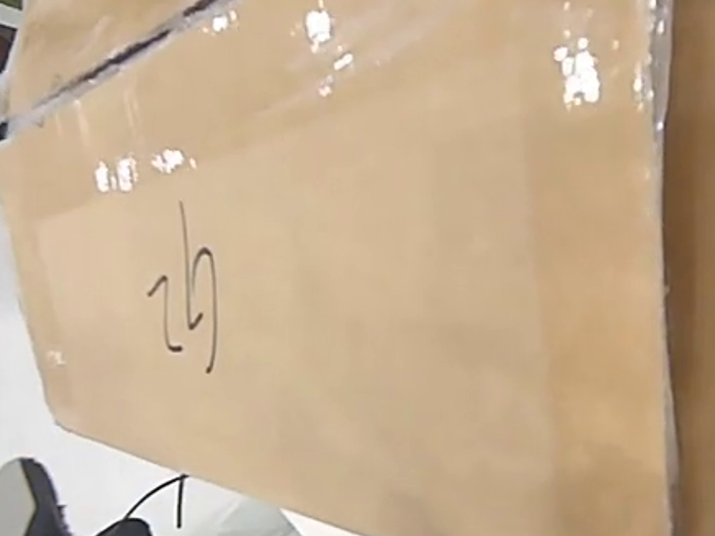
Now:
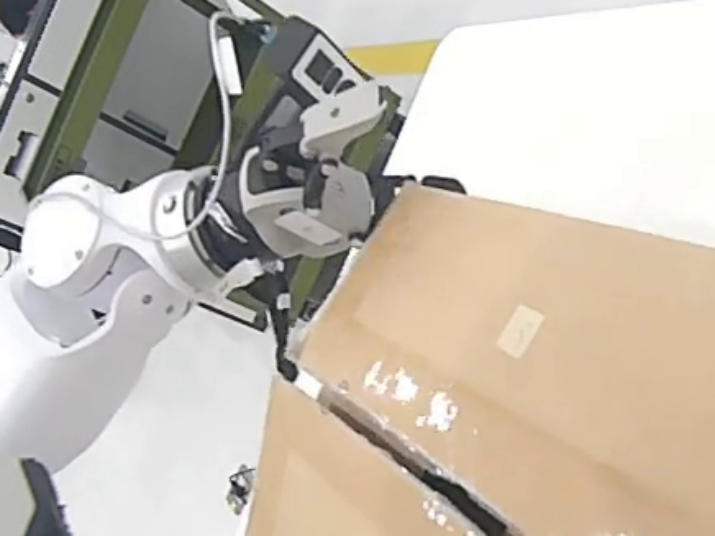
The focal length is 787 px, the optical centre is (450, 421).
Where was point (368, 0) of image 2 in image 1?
out of view
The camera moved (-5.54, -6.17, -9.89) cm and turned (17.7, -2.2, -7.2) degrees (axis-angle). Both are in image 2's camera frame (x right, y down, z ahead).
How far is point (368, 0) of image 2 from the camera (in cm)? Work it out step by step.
In image 1: out of view, so can't triangulate
Depth by eye ~ 246.5 cm
